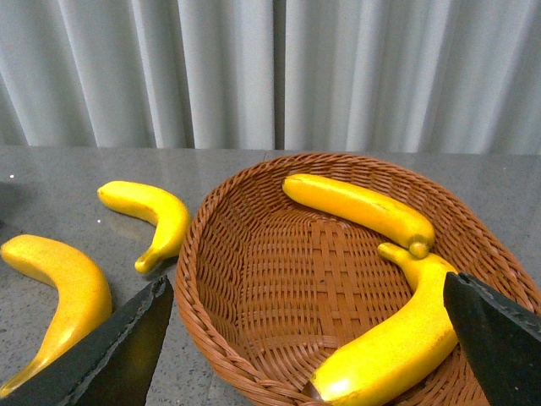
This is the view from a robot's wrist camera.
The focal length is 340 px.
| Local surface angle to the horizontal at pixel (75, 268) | 4 degrees |
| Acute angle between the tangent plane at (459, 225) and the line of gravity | 20 degrees |
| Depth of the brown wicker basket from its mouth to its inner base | 2.3 inches |
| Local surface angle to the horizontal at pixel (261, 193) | 71 degrees |
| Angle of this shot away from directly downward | 61 degrees |
